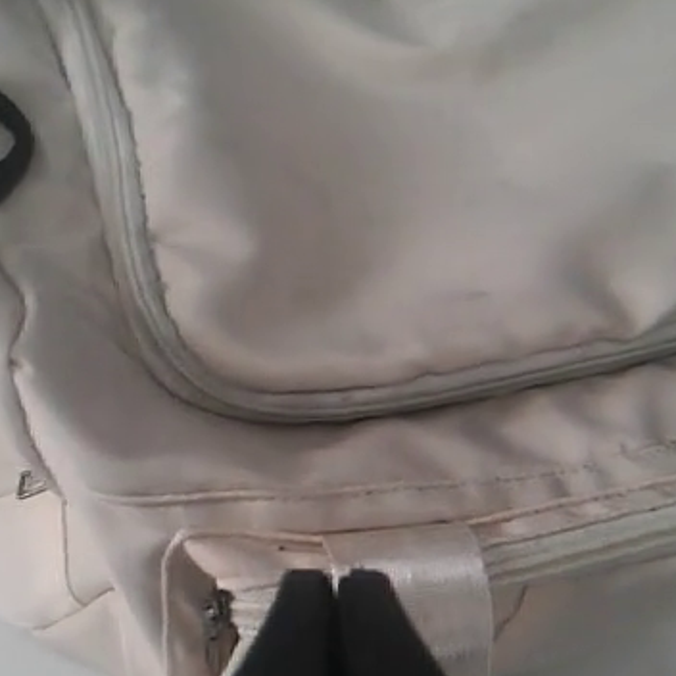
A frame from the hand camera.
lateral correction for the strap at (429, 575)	Right.
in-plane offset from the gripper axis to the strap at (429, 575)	Right: 0.02 m / down: 0.05 m.
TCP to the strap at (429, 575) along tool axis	0.09 m.
